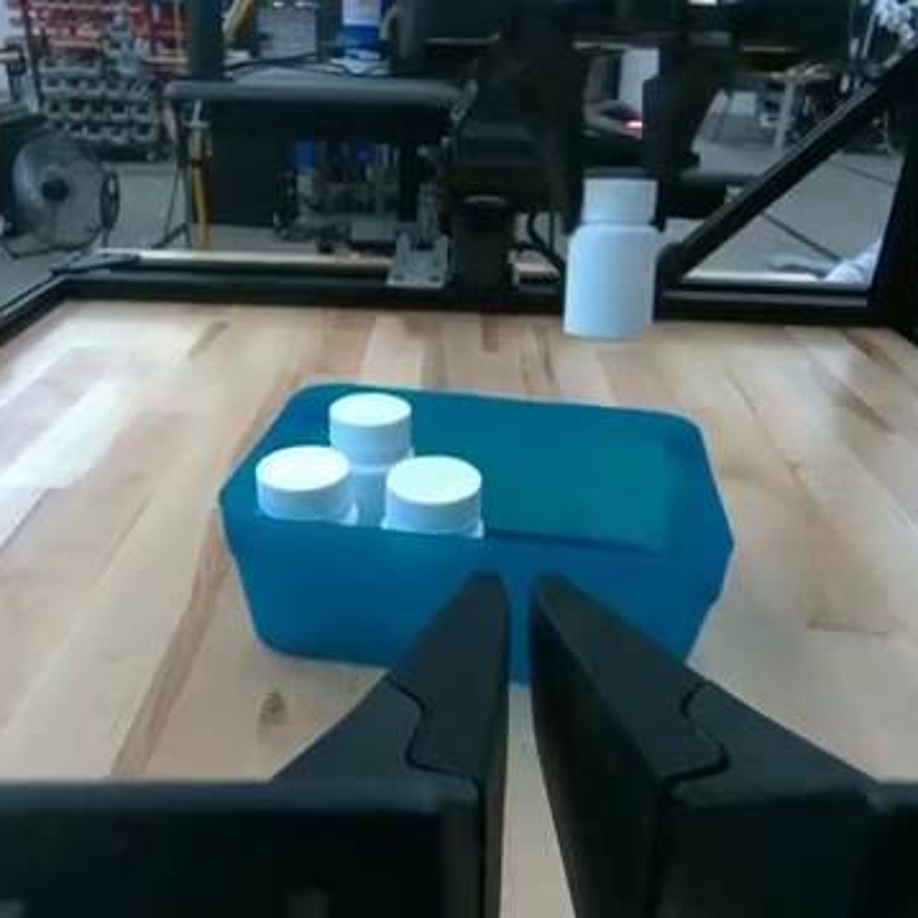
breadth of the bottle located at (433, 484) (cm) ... 3.5
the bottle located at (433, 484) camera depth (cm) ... 31.9
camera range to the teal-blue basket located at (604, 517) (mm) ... 422
